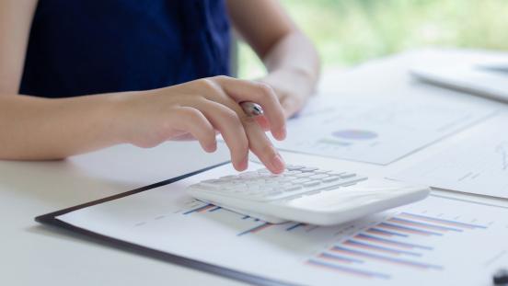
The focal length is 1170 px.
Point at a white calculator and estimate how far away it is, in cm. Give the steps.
Position in the image: (305, 194)
Edges: (187, 190), (424, 196)
Span in the image = √((424 − 187)² + (196 − 190)²) = 237 px
Actual span ≈ 17.9 cm
Distance from the camera = focal length × actual span ÷ span in the image = 1170 × 17.9 ÷ 237 = 88.4 cm
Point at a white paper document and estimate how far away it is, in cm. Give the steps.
Position in the image: (378, 124)
Edges: (275, 143), (492, 111)
Span in the image = √((492 − 275)² + (143 − 111)²) = 219 px
Actual span ≈ 22.4 cm
Distance from the camera = focal length × actual span ÷ span in the image = 1170 × 22.4 ÷ 219 = 119.7 cm
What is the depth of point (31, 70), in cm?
128.5
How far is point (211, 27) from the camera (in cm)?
136.2
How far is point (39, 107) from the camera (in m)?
1.055
